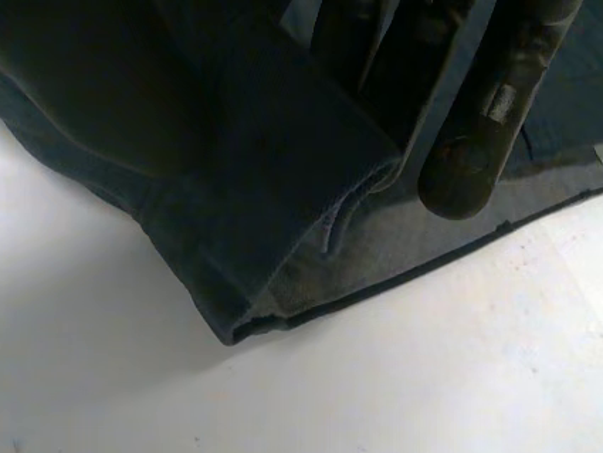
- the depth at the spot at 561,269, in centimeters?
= 25.7
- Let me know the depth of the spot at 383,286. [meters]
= 0.202
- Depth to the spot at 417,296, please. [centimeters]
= 21.0
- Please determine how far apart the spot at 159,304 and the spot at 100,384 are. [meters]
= 0.027
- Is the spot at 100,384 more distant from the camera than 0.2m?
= No.
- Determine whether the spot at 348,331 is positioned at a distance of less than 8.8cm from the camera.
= No.
